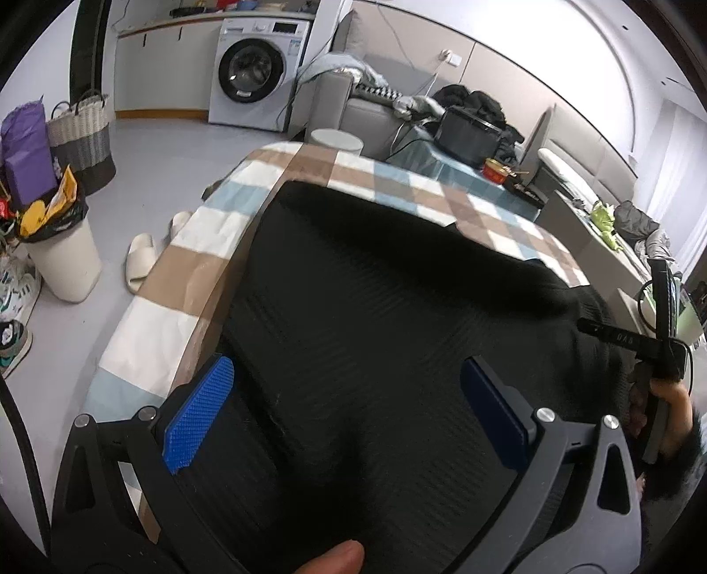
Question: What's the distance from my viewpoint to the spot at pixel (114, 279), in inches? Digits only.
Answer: 28.2

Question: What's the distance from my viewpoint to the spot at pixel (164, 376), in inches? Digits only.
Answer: 6.1

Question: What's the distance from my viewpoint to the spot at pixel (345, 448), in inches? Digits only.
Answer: 5.8

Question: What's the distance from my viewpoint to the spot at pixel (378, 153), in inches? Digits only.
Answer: 66.8

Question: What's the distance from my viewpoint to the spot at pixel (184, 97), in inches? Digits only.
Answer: 68.3

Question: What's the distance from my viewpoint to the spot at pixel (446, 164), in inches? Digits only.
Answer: 40.2

